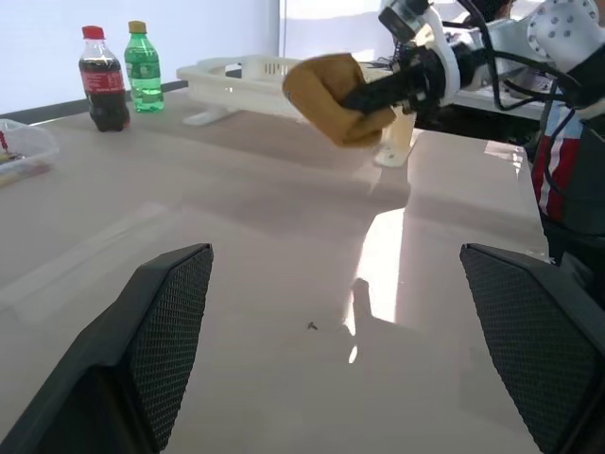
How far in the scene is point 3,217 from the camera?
36.7 cm

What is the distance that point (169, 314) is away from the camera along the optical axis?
73 millimetres

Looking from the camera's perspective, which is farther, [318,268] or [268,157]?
[268,157]

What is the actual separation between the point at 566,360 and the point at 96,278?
1.037 ft

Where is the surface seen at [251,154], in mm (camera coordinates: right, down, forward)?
(-76, -111, 552)

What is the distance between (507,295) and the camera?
8.1 centimetres

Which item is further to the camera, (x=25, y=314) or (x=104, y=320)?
(x=25, y=314)

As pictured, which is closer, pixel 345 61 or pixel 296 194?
pixel 345 61

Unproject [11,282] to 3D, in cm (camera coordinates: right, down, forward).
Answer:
(-22.9, 4.2, 28.7)

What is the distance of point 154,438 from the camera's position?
65 mm

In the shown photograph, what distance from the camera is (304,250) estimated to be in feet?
1.13

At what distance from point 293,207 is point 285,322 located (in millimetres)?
173

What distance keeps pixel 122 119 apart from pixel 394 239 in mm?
506

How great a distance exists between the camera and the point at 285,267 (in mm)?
323

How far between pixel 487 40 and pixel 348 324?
280 millimetres

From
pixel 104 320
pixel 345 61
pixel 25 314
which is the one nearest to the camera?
pixel 104 320

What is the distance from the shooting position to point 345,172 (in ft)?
1.67

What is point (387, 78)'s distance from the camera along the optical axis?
0.34 m

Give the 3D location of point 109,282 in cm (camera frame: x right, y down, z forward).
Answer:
(-15.4, 4.3, 29.4)

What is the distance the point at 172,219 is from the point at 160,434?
1.099 feet

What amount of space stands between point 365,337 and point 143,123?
1.914ft

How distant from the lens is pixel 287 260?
1.087 feet

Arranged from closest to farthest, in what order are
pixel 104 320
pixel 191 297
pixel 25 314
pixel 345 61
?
1. pixel 104 320
2. pixel 191 297
3. pixel 25 314
4. pixel 345 61
